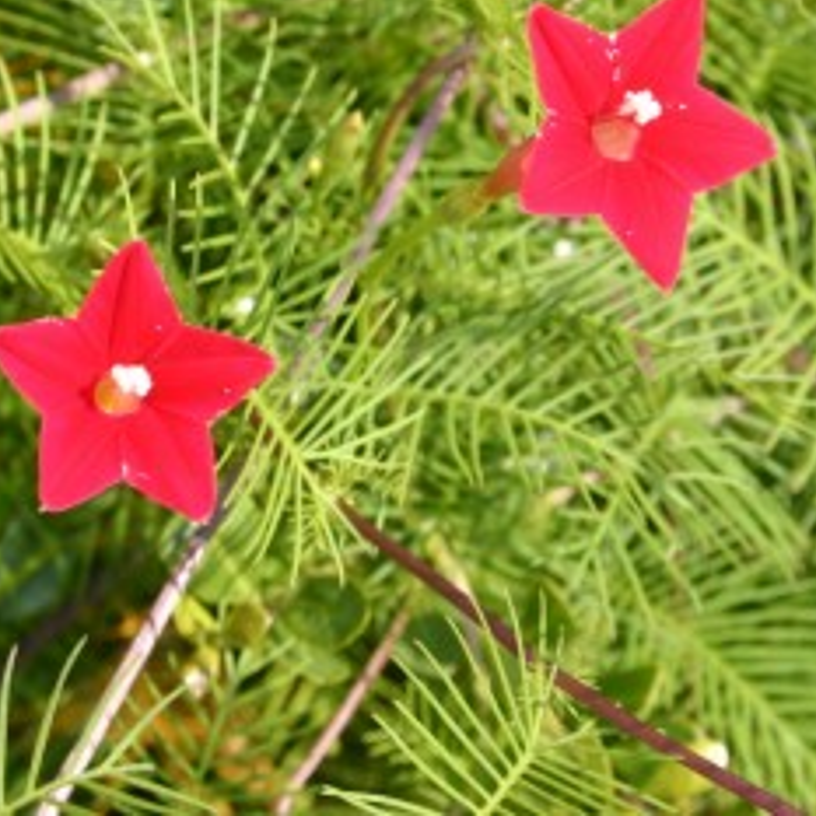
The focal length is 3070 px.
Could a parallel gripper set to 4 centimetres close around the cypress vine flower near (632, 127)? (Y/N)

Y.

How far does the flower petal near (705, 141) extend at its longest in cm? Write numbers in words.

One centimetre.

